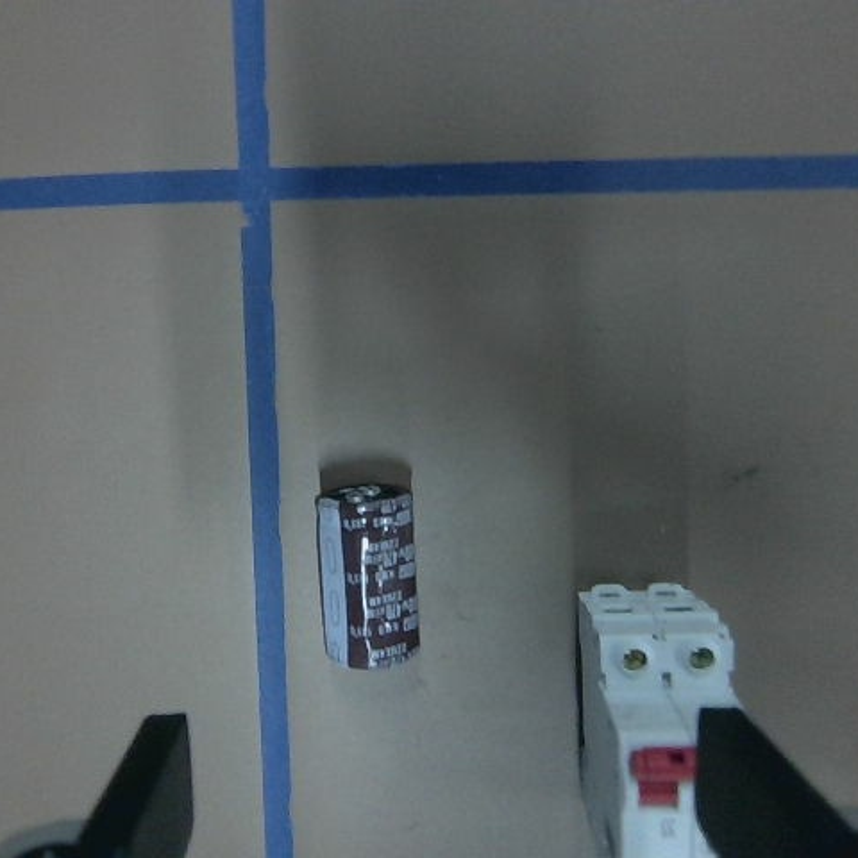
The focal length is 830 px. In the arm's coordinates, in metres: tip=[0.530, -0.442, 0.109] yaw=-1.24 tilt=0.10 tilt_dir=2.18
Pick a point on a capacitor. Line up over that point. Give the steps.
Capacitor: pixel (369, 581)
Going straight down, the gripper lands at: (442, 562)
Gap right in the picture ~ -0.020 m
Gap up in the picture ~ 0.003 m
Picture right, in the arm's axes = (cos(yaw), sin(yaw)) = (cos(-1.24), sin(-1.24)) = (0.325, -0.946)
Picture up, in the arm's axes = (-sin(yaw), cos(yaw)) = (0.946, 0.325)
Move = gap right * picture right + gap up * picture up = -0.020 * (0.325, -0.946) + 0.003 * (0.946, 0.325) = (-0.004, 0.020) m
Target = tip + move = (0.530, -0.442) + (-0.004, 0.020) = (0.526, -0.422) m
Length of the move = sqrt((-0.004)**2 + 0.020**2) = 0.02040 m
Lined up before the move (within 0.02 m)? 0.02040 >= 0.02, so no
